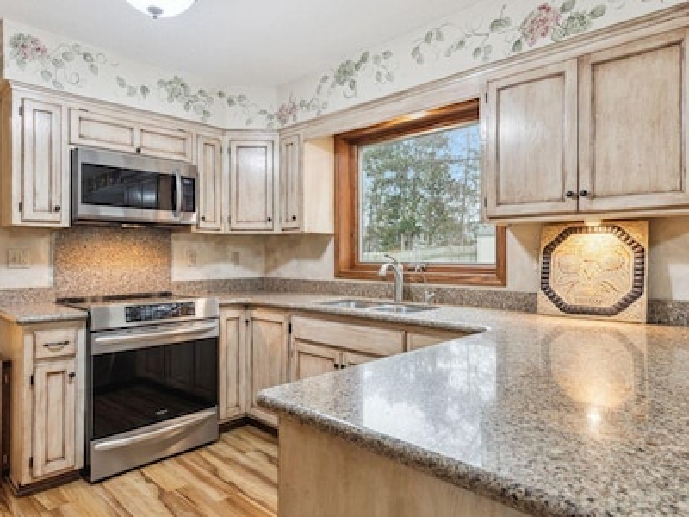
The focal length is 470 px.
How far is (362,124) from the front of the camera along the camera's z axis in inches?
114

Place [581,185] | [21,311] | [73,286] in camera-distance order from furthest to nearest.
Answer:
[73,286] → [21,311] → [581,185]

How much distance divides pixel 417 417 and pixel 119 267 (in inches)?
109

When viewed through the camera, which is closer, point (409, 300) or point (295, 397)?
point (295, 397)

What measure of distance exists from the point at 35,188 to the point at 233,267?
1.53 metres

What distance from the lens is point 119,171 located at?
2.74 m

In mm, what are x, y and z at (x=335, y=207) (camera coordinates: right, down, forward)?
(-77, -372, 3409)

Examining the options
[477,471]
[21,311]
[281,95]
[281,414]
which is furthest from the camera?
[281,95]

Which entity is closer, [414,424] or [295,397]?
[414,424]

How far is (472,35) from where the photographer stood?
7.61 ft

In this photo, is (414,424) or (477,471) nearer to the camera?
(477,471)

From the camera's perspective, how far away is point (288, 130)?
334cm

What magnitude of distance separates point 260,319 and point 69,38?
78.3 inches

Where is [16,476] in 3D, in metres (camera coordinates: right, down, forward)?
(-1.63, 1.08, 2.25)

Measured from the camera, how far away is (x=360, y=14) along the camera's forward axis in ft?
7.85

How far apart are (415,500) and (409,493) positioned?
0.05ft

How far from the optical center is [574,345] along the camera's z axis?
154cm

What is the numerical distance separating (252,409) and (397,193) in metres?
1.74

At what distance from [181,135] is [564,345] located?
263 centimetres

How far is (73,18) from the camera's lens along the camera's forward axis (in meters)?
2.36

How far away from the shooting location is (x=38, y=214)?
247 centimetres

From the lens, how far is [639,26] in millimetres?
1807

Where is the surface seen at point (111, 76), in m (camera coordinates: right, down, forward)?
(-1.42, -1.10, 2.77)
